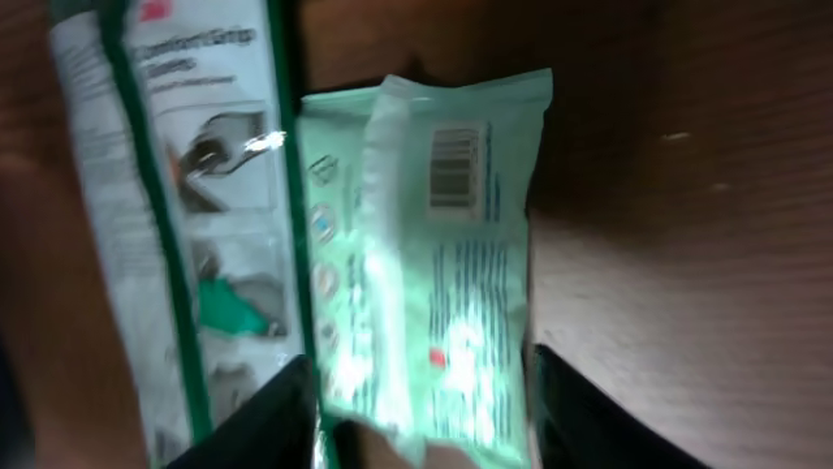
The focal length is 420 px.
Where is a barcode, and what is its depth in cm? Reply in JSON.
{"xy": [456, 145], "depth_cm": 11.8}
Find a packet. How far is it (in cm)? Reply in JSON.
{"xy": [418, 181], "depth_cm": 12.2}
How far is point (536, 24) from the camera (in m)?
0.123
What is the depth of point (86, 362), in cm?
24.1
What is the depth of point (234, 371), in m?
0.168
